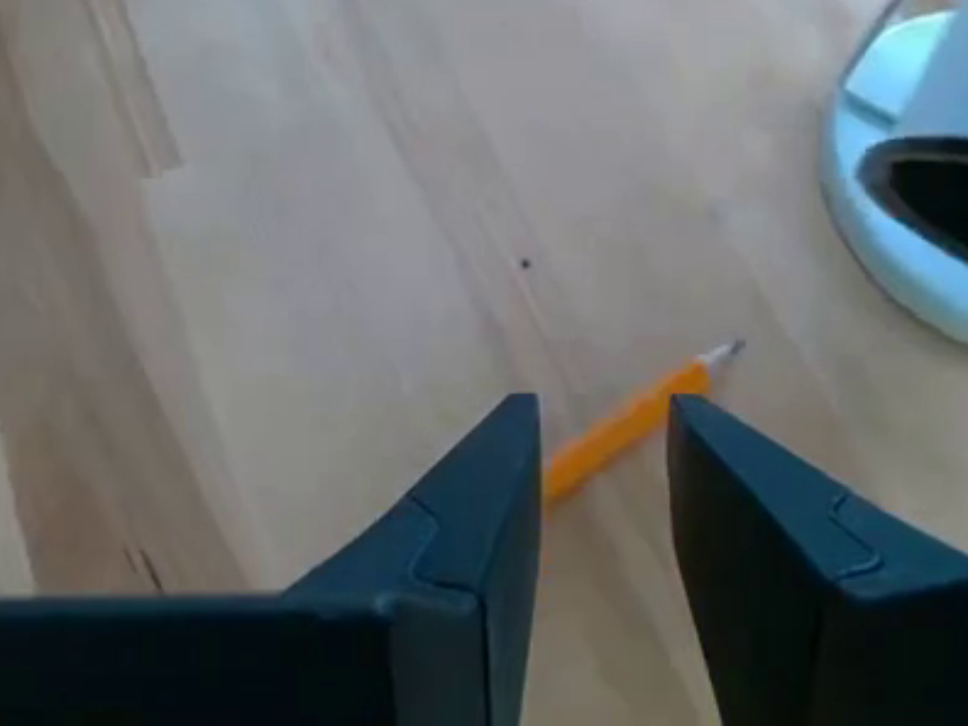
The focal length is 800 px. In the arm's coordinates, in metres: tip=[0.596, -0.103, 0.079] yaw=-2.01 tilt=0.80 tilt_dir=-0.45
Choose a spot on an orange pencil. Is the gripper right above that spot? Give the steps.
Orange pencil: at (634, 426)
Spot straight below the gripper: (571, 513)
Offset right in the image: about 0.014 m
Offset up in the image: about 0.019 m
Image right, in the arm's axes = (cos(yaw), sin(yaw)) = (cos(-2.01), sin(-2.01)) = (-0.425, -0.905)
Image up, in the arm's axes = (-sin(yaw), cos(yaw)) = (0.905, -0.425)
Move = offset right * image right + offset up * image up = 0.014 * (-0.425, -0.905) + 0.019 * (0.905, -0.425) = (0.011, -0.021) m
New position = tip + move = (0.596, -0.103) + (0.011, -0.021) = (0.607, -0.124) m
Length of the move = sqrt(0.011^2 + (-0.021)^2) = 0.024 m
Lined up (within 0.02 m)? 0.024 >= 0.02, so no
